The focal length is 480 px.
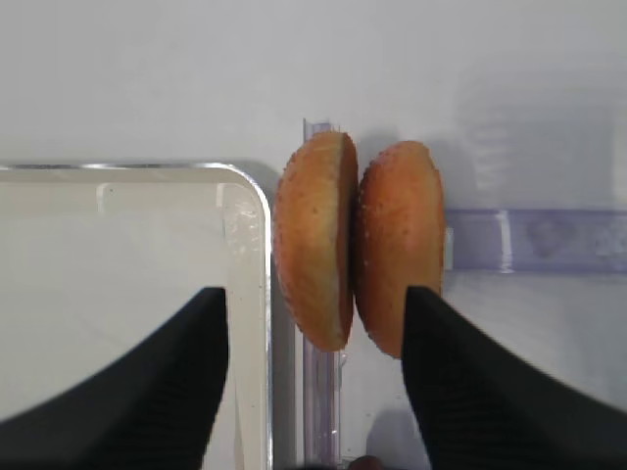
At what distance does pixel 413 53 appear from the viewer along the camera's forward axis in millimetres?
258

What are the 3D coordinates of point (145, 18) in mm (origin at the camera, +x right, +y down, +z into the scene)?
(-100, -119, 283)

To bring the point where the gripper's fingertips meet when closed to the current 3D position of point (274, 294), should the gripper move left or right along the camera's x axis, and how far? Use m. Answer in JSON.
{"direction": "left", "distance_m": 0.023}

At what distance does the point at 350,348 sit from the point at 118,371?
21.0 centimetres

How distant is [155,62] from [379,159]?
16.3 centimetres

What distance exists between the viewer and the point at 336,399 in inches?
11.06

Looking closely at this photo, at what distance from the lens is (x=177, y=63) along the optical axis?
283mm

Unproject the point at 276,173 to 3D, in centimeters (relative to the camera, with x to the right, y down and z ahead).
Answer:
(-2.3, -2.7, 27.8)

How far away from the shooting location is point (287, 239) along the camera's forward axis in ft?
0.559

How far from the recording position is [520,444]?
5.9cm

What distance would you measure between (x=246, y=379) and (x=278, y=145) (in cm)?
14.1

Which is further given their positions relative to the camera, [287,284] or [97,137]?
[97,137]

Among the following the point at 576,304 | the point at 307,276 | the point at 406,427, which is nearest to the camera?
the point at 307,276

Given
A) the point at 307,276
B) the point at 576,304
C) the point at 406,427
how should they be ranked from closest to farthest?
the point at 307,276 < the point at 576,304 < the point at 406,427

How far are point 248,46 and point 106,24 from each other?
89 millimetres

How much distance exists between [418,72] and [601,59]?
89mm

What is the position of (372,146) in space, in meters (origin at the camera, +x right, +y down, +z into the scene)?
(0.031, -0.041, 0.266)

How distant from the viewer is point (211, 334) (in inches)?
4.08

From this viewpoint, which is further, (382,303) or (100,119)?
(100,119)

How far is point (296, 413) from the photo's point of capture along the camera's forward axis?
285 millimetres

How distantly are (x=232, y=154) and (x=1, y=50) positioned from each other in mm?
162

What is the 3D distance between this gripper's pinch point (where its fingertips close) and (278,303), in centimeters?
15.8

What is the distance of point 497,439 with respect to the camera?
6.6 cm

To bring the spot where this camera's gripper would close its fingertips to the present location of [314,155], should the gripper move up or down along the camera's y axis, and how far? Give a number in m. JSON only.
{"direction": "up", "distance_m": 0.050}

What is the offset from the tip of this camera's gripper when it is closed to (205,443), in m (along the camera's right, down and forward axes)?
(-0.023, 0.023, -0.019)

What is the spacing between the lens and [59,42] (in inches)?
11.53
